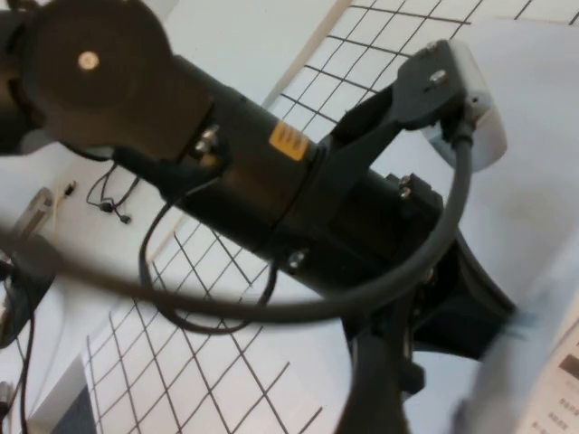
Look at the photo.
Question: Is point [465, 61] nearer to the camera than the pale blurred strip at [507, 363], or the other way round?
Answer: Point [465, 61]

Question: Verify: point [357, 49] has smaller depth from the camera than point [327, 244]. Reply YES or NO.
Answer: NO

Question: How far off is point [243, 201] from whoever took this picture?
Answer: 219 millimeters

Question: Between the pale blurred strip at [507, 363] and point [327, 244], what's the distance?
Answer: 120 millimeters

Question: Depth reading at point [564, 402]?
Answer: 249 millimeters

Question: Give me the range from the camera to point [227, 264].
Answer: 525 millimeters

